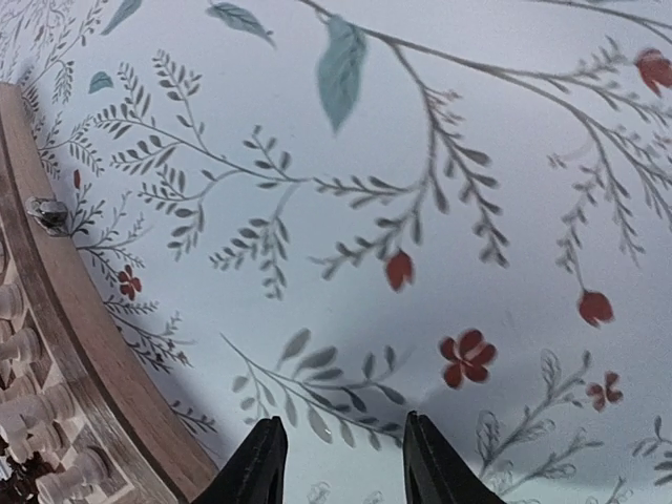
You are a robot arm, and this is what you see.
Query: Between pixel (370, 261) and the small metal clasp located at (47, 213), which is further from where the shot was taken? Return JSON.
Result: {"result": "small metal clasp located at (47, 213)"}
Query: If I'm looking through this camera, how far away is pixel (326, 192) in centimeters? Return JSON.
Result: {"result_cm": 10.1}
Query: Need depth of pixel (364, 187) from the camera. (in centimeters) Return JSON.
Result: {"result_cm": 9.8}
